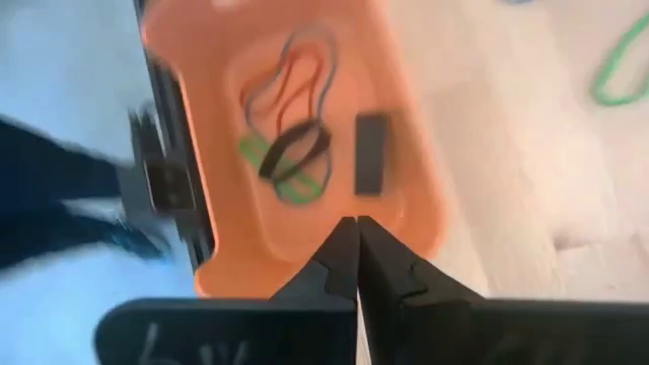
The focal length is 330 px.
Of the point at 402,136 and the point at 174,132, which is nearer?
the point at 402,136

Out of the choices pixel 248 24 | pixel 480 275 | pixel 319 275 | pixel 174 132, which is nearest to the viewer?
pixel 319 275

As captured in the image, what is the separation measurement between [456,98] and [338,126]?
0.086 metres

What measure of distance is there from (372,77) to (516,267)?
16.5cm

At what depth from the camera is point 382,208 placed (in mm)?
238

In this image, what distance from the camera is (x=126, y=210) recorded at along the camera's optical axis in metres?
0.227

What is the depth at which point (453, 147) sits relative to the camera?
0.232 meters

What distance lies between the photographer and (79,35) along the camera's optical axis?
363 mm

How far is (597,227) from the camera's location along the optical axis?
209 mm

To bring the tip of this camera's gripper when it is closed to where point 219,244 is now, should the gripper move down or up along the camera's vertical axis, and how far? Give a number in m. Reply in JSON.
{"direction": "down", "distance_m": 0.021}

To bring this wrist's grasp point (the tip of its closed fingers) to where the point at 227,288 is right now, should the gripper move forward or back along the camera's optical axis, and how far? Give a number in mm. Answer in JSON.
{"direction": "forward", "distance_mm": 84}

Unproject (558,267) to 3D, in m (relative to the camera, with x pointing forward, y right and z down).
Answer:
(0.213, 0.153, 0.054)

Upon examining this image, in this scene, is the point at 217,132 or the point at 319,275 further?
the point at 217,132

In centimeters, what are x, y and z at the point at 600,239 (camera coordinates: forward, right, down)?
(20.8, 17.7, 3.6)

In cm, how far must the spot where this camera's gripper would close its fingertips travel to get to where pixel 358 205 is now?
13.3

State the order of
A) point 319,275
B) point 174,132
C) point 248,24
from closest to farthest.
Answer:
point 319,275 → point 248,24 → point 174,132

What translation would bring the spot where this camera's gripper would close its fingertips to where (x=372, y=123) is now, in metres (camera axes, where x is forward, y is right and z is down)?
(0.123, 0.024, -0.061)

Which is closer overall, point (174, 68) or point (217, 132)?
point (174, 68)

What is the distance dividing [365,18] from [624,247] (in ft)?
0.763

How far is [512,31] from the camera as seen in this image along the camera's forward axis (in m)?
0.228

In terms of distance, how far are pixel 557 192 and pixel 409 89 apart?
12.0 centimetres

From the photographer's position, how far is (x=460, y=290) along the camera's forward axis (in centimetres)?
6.3

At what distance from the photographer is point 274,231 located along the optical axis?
0.252m

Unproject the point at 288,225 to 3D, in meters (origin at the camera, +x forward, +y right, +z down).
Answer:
(0.250, -0.026, 0.032)

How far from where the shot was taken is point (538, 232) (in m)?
0.217

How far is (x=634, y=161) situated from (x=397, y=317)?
0.234 metres

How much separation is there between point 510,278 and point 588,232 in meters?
0.056
